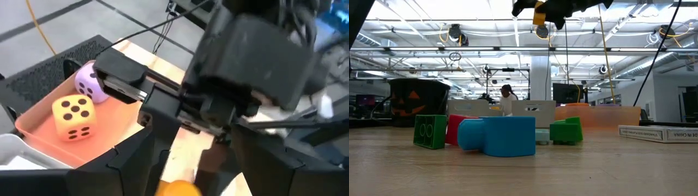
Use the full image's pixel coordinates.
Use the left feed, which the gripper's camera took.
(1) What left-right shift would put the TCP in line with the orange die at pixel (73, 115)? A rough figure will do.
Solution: Left by 0.23 m.
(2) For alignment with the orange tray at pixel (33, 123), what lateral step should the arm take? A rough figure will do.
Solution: Left by 0.32 m.
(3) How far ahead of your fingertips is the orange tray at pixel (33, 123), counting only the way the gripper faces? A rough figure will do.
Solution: Roughly 0.24 m.
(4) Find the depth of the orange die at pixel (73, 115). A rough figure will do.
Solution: Roughly 0.37 m.
